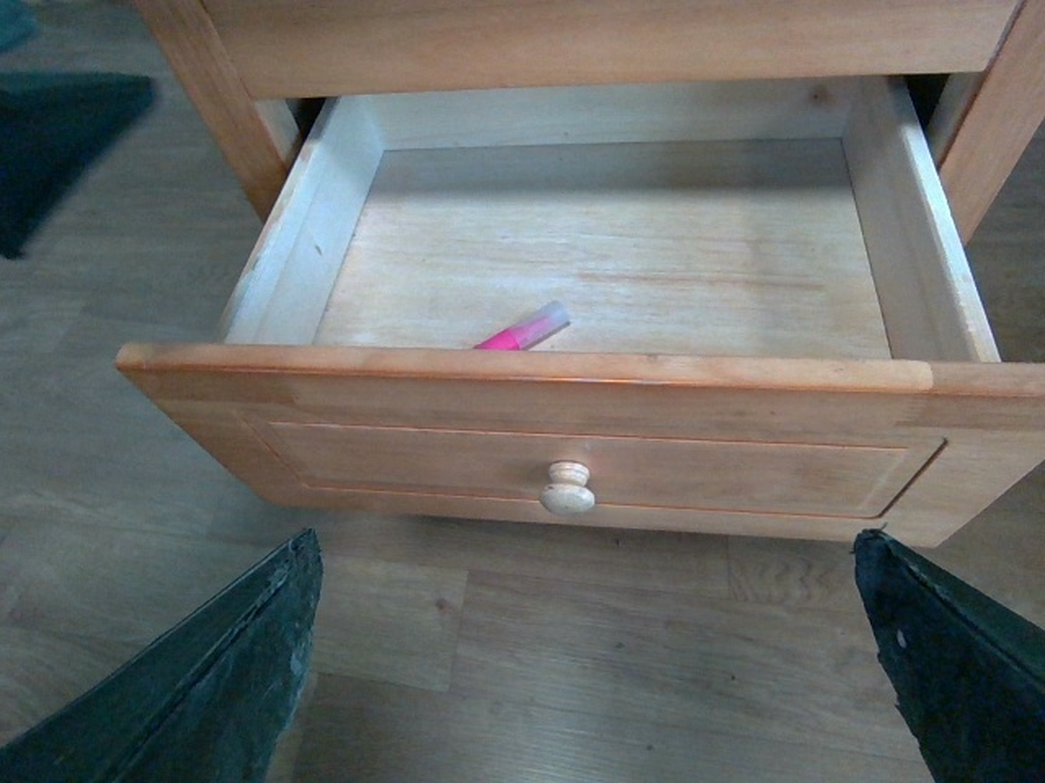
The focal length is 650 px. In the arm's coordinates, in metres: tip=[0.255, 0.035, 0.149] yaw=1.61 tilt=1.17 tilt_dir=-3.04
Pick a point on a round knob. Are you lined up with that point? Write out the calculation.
Round knob: at (567, 486)
Going straight down, the gripper lands: below the image
Offset right in the image ~ -0.012 m
Offset up in the image ~ 0.100 m
Image right, in the arm's axes = (cos(yaw), sin(yaw)) = (cos(1.61), sin(1.61)) = (-0.039, 0.999)
Image up, in the arm's axes = (-sin(yaw), cos(yaw)) = (-0.999, -0.039)
Move = offset right * image right + offset up * image up = -0.012 * (-0.039, 0.999) + 0.100 * (-0.999, -0.039) = (-0.099, -0.016) m
Goal = tip + move = (0.255, 0.035) + (-0.099, -0.016) = (0.156, 0.019) m
Length of the move = sqrt((-0.099)**2 + (-0.016)**2) = 0.100 m
Lined up (within 0.02 m)? 0.100 >= 0.02, so no
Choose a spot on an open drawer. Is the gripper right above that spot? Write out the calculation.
Open drawer: at (735, 372)
Going straight down, the gripper lands: below the image
Offset right in the image ~ 0.053 m
Offset up in the image ~ 0.102 m
Image right, in the arm's axes = (cos(yaw), sin(yaw)) = (cos(1.61), sin(1.61)) = (-0.039, 0.999)
Image up, in the arm's axes = (-sin(yaw), cos(yaw)) = (-0.999, -0.039)
Move = offset right * image right + offset up * image up = 0.053 * (-0.039, 0.999) + 0.102 * (-0.999, -0.039) = (-0.104, 0.049) m
Goal = tip + move = (0.255, 0.035) + (-0.104, 0.049) = (0.151, 0.084) m
Length of the move = sqrt((-0.104)**2 + 0.049**2) = 0.115 m
Lined up (within 0.02 m)? 0.115 >= 0.02, so no
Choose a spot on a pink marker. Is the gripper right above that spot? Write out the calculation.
Pink marker: at (523, 330)
Going straight down, the gripper lands: below the image
Offset right in the image ~ -0.036 m
Offset up in the image ~ 0.215 m
Image right, in the arm's axes = (cos(yaw), sin(yaw)) = (cos(1.61), sin(1.61)) = (-0.039, 0.999)
Image up, in the arm's axes = (-sin(yaw), cos(yaw)) = (-0.999, -0.039)
Move = offset right * image right + offset up * image up = -0.036 * (-0.039, 0.999) + 0.215 * (-0.999, -0.039) = (-0.213, -0.044) m
Goal = tip + move = (0.255, 0.035) + (-0.213, -0.044) = (0.042, -0.009) m
Length of the move = sqrt((-0.213)**2 + (-0.044)**2) = 0.217 m
Lined up (within 0.02 m)? 0.217 >= 0.02, so no
